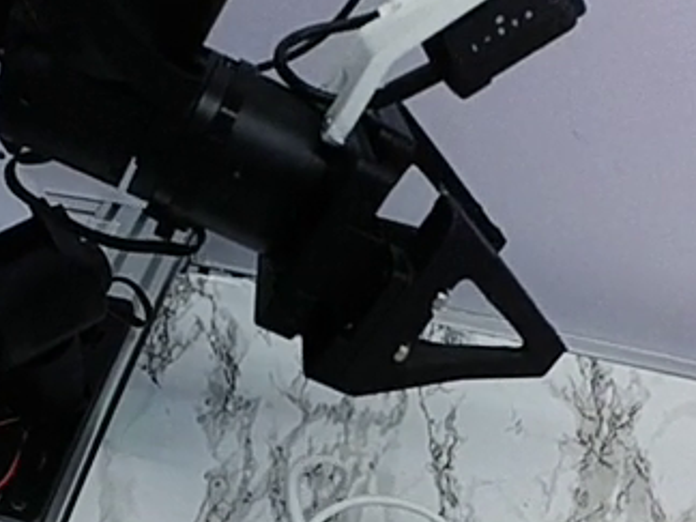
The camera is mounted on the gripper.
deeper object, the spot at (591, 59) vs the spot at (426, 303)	The spot at (591, 59)
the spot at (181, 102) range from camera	0.217 m
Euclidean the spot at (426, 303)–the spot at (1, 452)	0.335 m
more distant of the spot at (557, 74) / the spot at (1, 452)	The spot at (557, 74)
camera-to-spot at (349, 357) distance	0.222 m
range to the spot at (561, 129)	0.544 m
